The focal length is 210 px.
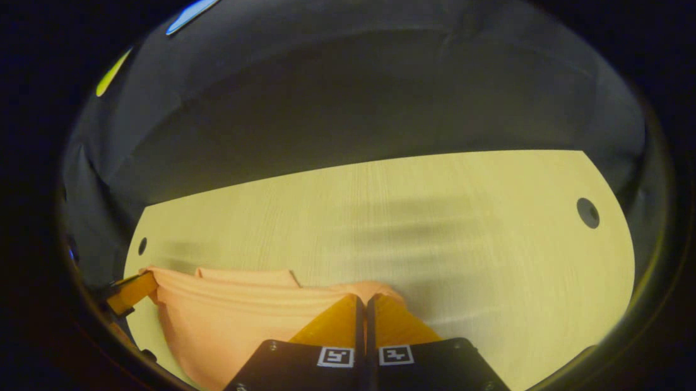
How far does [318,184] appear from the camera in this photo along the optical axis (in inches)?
11.66

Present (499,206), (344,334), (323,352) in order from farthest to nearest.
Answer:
(499,206) > (344,334) > (323,352)

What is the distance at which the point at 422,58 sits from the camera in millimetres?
171

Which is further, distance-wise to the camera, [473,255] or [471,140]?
[471,140]

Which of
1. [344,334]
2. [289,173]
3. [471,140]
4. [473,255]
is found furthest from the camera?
[289,173]

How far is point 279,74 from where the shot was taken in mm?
192

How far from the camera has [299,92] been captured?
0.22m

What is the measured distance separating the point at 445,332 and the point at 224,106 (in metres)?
0.39

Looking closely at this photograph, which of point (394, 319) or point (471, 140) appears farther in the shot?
point (471, 140)

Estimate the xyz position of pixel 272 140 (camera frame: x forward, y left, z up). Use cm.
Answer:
(27.6, 11.3, 9.3)

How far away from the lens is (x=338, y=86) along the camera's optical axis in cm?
21.1

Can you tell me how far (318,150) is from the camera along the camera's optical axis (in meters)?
0.29

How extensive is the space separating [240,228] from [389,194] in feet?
0.73

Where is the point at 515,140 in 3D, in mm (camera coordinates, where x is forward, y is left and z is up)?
(245, -280, 112)

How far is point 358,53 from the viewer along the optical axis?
0.17 m

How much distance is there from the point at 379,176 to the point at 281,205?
0.15 m

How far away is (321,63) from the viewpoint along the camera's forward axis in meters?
0.18

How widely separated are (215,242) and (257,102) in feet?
0.78

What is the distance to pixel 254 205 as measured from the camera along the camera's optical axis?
295 millimetres

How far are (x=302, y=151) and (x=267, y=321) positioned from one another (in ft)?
0.86

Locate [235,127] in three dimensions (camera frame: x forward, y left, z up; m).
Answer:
(0.250, 0.167, 0.116)

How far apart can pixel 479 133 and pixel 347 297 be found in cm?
30.4

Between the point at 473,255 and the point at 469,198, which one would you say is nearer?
the point at 473,255
